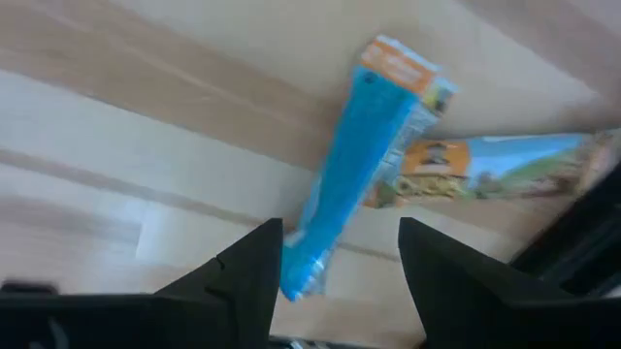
Question: Let me know if the blue bar at pixel column 342, row 179 or the tan bar at pixel column 505, row 166 is nearer to the fingertips.
[a] the tan bar [b] the blue bar
Answer: [b]

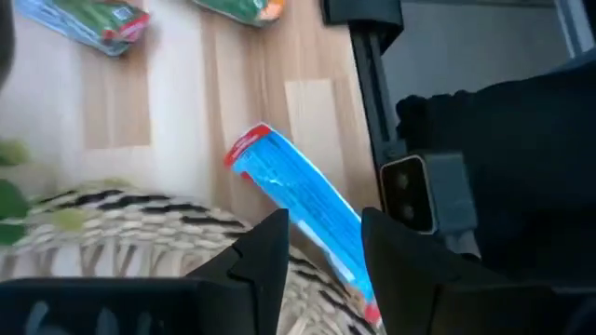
Question: Let me know if the bar at pixel column 293, row 190 or the black frame rail at pixel column 367, row 84 is nearer to the fingertips.
[a] the black frame rail [b] the bar
Answer: [b]

